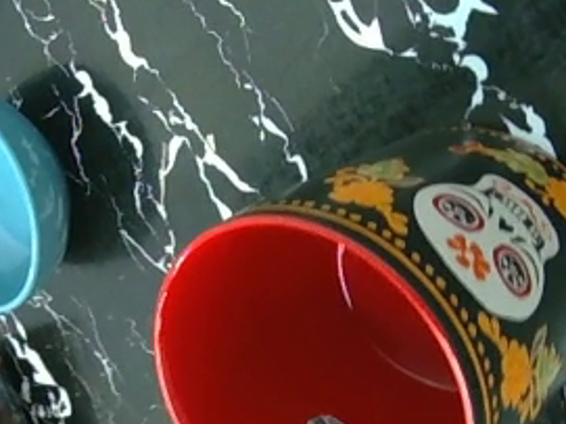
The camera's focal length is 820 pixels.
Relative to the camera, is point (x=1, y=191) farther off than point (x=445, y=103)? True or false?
true
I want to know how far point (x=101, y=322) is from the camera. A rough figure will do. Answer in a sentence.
The camera is 441 millimeters from point (x=101, y=322).
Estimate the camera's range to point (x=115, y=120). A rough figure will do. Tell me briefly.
Depth: 391 millimeters.
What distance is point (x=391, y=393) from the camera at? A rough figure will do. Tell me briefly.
Somewhere near 306 millimeters.
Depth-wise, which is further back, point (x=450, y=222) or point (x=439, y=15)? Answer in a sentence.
Point (x=439, y=15) is more distant.
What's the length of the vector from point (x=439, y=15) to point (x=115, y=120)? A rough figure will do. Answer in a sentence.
It's about 164 millimeters.
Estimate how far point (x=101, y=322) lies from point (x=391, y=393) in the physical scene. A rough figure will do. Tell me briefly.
Somewhere around 194 millimeters.
